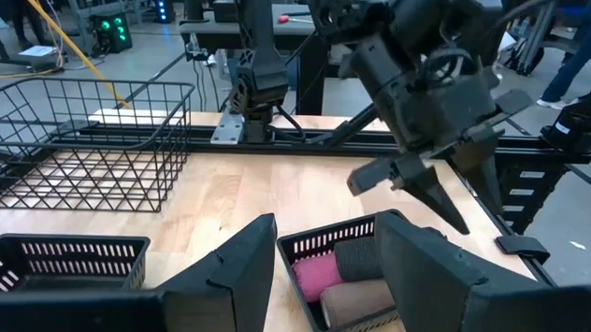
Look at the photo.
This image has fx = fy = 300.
The pink-red tube located at <317, 275> sits 0.305 meters from the camera.
A string stretched from the brown tube located at <356, 299> to the spot at pixel <442, 136> would measure 0.168 meters.
The actual distance between the pink-red tube located at <317, 275> and the spot at pixel <201, 164> is close to 0.317 meters.
Looking at the brown tube located at <356, 299> and the basket located at <324, 231>, the camera sits closer to the brown tube.
The dark tube located at <357, 255> lies at roughly 0.302 meters from the camera.
